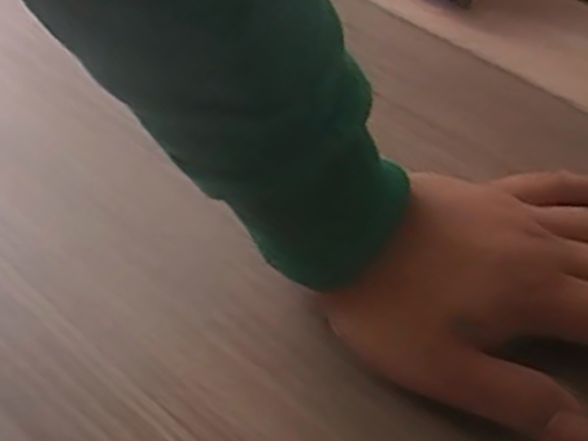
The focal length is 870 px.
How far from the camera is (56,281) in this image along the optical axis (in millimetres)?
402

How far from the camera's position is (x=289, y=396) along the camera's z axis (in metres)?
0.359

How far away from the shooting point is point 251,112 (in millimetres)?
295

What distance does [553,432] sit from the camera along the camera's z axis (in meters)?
0.329

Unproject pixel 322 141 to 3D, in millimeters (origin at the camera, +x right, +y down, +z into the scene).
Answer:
(11, -29, 318)

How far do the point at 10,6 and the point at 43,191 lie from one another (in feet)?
0.498

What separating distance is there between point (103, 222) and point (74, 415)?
9.8cm

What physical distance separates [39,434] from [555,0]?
15.62 inches

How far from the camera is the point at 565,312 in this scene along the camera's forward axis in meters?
0.333

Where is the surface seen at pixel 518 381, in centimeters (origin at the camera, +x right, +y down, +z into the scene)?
(8.4, 6.0, 32.6)

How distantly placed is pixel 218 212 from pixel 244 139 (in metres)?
0.123

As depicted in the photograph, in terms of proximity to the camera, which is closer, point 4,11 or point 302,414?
point 302,414

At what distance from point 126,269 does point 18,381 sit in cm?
6.8

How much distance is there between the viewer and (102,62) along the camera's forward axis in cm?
29.9

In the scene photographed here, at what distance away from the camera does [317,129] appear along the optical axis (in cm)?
31.4

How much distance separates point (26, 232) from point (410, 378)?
7.88 inches

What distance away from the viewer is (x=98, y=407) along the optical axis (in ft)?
1.195

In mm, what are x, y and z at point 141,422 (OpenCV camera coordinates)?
(-62, 82, 359)

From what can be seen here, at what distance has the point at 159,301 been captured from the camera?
0.391 metres
